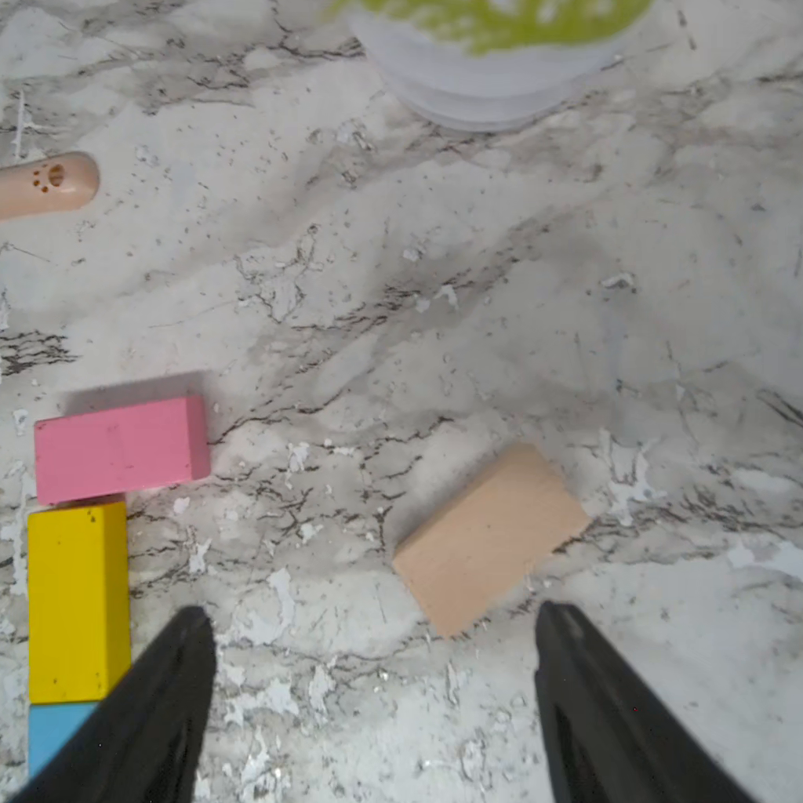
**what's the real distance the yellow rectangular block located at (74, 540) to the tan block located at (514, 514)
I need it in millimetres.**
I'd say 154 millimetres.

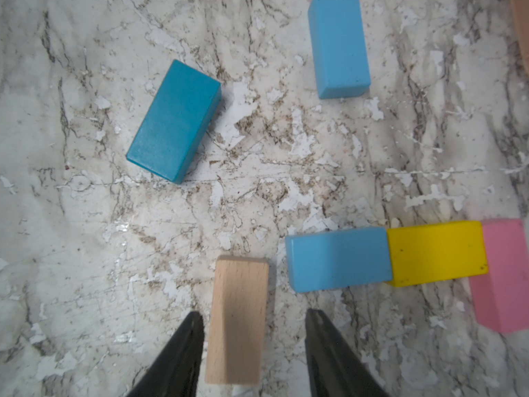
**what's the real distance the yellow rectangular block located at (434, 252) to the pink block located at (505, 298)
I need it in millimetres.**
I'd say 52 millimetres.

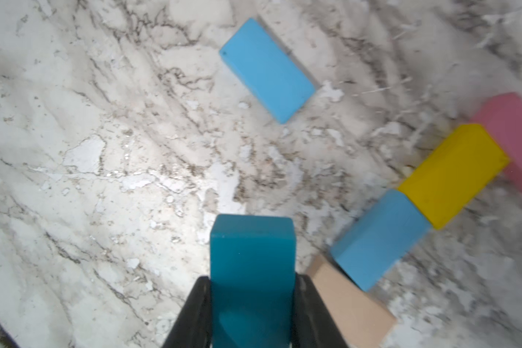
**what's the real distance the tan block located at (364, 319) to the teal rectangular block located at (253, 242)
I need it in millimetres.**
I'd say 127 millimetres.

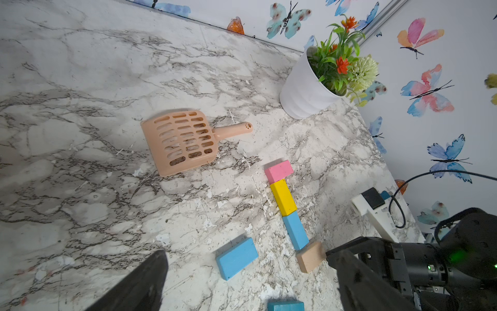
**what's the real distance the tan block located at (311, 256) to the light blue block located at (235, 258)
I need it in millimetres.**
I'd say 145 millimetres.

